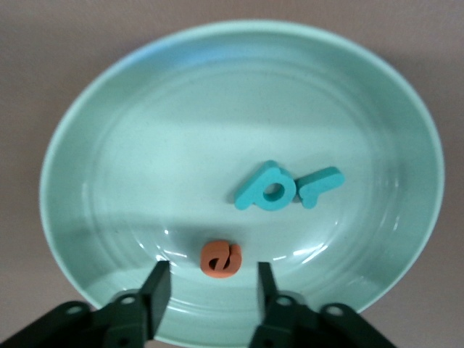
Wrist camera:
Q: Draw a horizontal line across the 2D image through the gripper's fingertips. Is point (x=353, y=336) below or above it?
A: below
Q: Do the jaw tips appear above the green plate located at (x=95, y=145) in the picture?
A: no
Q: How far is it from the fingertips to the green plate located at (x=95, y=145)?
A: approx. 97 mm
